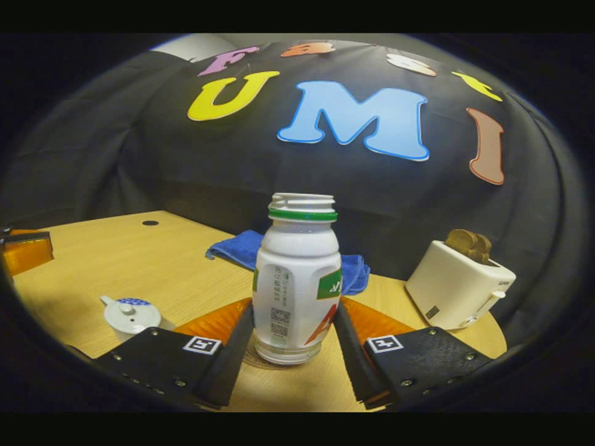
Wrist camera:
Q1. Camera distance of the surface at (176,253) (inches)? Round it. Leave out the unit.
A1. 14

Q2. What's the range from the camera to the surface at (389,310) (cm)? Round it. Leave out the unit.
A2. 30

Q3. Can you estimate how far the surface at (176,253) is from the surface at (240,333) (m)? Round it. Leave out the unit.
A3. 0.34

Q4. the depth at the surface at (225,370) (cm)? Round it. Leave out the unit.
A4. 6

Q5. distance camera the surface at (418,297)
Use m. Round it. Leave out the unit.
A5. 0.33

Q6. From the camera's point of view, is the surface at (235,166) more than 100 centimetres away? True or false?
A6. false

